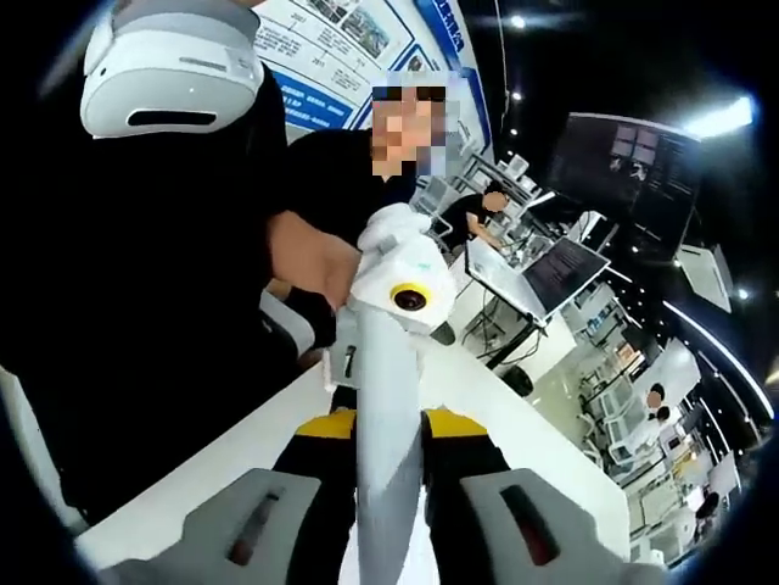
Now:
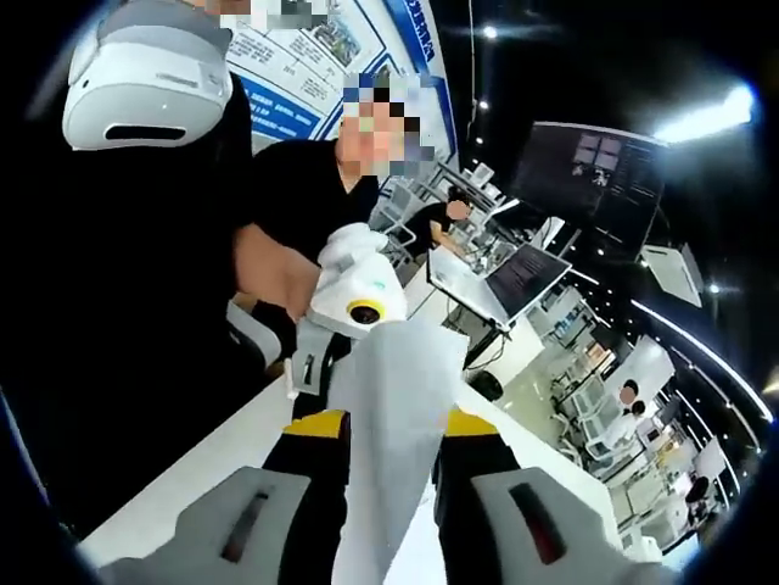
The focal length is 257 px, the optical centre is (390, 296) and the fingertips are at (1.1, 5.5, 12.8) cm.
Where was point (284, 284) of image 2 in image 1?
[322, 269]
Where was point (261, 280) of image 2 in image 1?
[297, 267]
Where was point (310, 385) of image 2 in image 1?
[351, 378]
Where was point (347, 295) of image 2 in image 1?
[390, 279]
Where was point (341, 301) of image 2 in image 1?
[384, 286]
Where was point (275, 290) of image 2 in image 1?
[313, 276]
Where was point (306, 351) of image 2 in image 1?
[346, 341]
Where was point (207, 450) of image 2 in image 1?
[225, 445]
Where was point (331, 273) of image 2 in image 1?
[372, 256]
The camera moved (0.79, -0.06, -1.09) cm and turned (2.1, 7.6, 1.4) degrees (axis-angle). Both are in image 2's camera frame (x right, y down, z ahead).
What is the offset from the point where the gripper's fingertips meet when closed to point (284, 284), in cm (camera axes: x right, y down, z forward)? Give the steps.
Match in image 1: (322, 269)
Lens distortion: small
Corrected for the turn = (322, 269) rotated by (-2.1, -7.6, -1.4) degrees = (284, 280)
Parallax in y = 280 - 284 = -4 px, too small to triangulate
Depth by eye ≈ 27.8 cm
Right of the camera ≈ -12.3 cm
Down from the camera ≈ -1.4 cm
Offset = (right, down, depth) - fingertips = (-12.3, -1.4, 27.8) - (1.1, 5.5, 12.8) = (-13.4, -6.9, 15.0) cm
Between the fingers? no
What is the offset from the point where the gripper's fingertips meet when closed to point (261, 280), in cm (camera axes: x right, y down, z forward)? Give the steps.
Match in image 1: (297, 267)
Lens distortion: small
Corrected for the turn = (297, 267) rotated by (-2.1, -7.6, -1.4) degrees = (256, 278)
Parallax in x = 256 - 261 = -5 px, too small to triangulate
Depth by eye ≈ 29.4 cm
Right of the camera ≈ -16.3 cm
Down from the camera ≈ -2.0 cm
Offset = (right, down, depth) - fingertips = (-16.3, -2.0, 29.4) - (1.1, 5.5, 12.8) = (-17.4, -7.5, 16.6) cm
Between the fingers? no
